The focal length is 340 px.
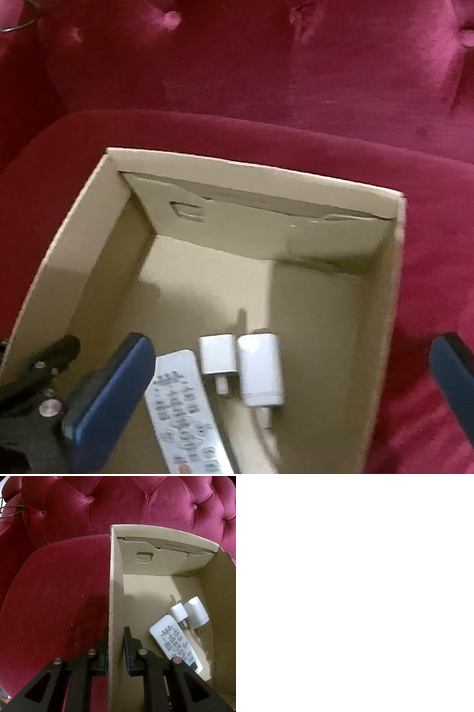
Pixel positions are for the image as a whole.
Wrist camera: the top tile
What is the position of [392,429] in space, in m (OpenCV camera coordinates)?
(0.113, 0.150, 0.209)

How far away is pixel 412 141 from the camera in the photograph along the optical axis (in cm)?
35.3

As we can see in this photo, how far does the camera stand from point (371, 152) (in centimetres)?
36.4

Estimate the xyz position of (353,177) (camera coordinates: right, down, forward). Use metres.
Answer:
(0.123, -0.064, 0.343)

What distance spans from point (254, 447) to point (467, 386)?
0.197m

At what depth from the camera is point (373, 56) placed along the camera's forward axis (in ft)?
0.982

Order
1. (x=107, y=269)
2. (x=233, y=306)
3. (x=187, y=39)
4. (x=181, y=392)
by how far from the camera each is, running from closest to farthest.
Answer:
(x=181, y=392) → (x=107, y=269) → (x=233, y=306) → (x=187, y=39)

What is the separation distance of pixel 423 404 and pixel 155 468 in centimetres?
22.1

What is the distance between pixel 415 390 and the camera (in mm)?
220

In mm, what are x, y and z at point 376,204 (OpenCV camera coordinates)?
(83, -20, 190)

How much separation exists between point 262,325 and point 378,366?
0.139 meters

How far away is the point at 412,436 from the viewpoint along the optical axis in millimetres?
202

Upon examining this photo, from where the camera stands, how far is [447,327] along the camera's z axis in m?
0.238

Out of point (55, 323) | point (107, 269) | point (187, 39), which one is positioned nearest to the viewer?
point (55, 323)

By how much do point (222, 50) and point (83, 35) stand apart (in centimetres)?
25.5

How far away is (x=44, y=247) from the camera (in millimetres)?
360

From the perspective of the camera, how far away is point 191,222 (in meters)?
0.292

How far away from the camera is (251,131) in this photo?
0.419 m

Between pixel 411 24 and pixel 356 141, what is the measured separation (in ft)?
0.533

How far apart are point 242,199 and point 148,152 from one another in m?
0.076

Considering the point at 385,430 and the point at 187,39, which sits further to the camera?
the point at 187,39

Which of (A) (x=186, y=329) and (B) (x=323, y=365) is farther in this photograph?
(A) (x=186, y=329)
